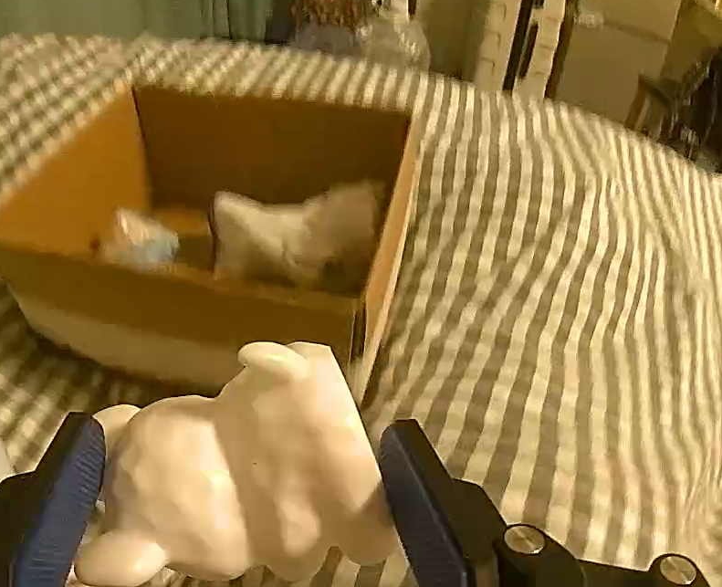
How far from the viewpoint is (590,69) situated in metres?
1.798

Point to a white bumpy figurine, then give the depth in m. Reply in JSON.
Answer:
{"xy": [245, 489], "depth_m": 0.107}

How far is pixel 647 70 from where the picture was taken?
1768 mm

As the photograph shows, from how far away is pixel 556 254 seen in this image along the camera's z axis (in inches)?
15.05

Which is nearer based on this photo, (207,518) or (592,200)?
(207,518)

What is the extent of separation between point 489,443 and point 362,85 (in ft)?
1.479

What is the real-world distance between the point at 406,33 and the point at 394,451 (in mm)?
1729

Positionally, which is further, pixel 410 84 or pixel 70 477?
pixel 410 84

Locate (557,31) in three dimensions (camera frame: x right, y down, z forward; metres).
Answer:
(0.708, -0.866, 1.698)

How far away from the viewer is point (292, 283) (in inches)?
14.49

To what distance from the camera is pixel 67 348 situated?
12.57 inches

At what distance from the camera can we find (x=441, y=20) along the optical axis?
2118 mm

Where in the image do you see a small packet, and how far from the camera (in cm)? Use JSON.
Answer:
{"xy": [140, 243], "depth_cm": 34.4}

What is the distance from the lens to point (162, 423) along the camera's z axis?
0.113 meters

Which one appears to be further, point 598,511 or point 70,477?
point 598,511

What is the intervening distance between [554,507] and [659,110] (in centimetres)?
162.0

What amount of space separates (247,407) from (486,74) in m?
1.982

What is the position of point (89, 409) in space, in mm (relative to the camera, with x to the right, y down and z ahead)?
(-166, 74, 316)

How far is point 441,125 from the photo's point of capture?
0.545m
